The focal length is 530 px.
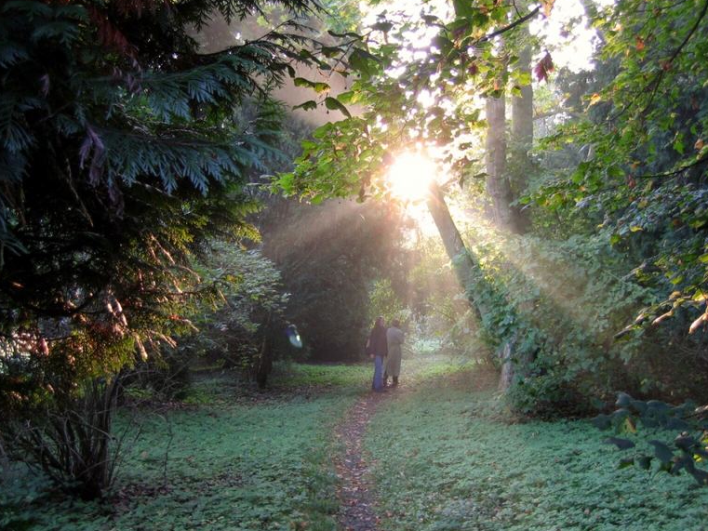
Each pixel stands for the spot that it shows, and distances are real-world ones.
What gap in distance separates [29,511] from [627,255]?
355 inches

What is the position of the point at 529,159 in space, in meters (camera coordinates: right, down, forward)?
(4.01, -2.42, 12.07)

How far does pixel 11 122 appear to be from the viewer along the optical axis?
257cm

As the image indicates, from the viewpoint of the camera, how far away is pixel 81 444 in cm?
571

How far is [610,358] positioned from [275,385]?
10359 mm

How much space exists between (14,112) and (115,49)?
0.78 meters

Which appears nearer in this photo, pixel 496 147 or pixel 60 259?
pixel 60 259

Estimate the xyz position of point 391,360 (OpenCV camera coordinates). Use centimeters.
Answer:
(106, 269, 1505)

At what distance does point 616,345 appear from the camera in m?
7.62

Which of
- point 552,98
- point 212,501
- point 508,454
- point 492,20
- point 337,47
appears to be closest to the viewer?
point 337,47

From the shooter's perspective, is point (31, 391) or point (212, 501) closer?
point (31, 391)

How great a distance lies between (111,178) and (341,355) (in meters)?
18.8

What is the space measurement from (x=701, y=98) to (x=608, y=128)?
4236 mm

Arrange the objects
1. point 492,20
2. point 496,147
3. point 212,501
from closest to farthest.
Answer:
point 492,20
point 212,501
point 496,147

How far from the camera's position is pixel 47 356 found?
4.24 m

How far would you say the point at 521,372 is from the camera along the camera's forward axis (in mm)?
9253

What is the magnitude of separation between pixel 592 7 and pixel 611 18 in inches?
41.9

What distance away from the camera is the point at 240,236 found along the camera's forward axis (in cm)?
487

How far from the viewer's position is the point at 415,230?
1807 cm

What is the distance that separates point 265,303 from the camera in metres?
13.1

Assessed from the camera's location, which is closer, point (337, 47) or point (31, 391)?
point (337, 47)

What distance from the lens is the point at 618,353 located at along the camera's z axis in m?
7.75

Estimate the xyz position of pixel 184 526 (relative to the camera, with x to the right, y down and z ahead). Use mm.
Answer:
(-1599, 2471, 5047)
